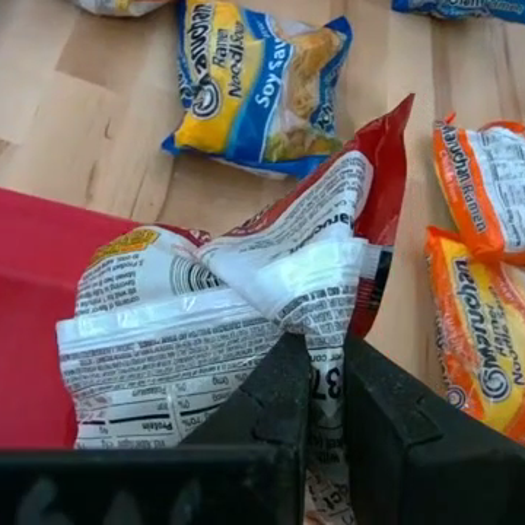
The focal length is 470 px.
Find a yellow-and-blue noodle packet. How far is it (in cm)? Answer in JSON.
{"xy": [261, 60], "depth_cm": 27.0}
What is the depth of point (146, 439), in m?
0.119
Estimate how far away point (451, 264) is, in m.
0.293
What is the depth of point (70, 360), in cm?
12.9
